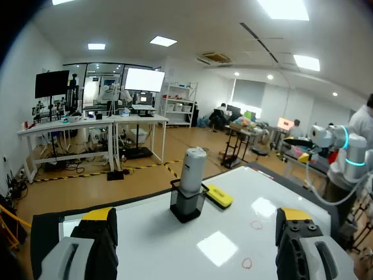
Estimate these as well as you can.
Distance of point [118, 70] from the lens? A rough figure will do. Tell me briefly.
The distance between the lens and point [118, 70] is 4.6 metres.

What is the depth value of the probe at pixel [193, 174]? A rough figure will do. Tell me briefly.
Seen from the camera, the probe at pixel [193, 174] lies at a depth of 0.3 metres.

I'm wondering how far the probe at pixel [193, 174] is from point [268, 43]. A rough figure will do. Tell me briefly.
The Euclidean distance from point [268, 43] to the probe at pixel [193, 174] measures 3.1 metres.

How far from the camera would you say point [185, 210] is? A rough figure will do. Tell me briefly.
From where the picture was taken, point [185, 210] is about 0.3 metres away.

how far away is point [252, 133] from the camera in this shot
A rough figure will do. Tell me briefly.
Along the camera's viewing axis, point [252, 133] is 2.0 metres out.

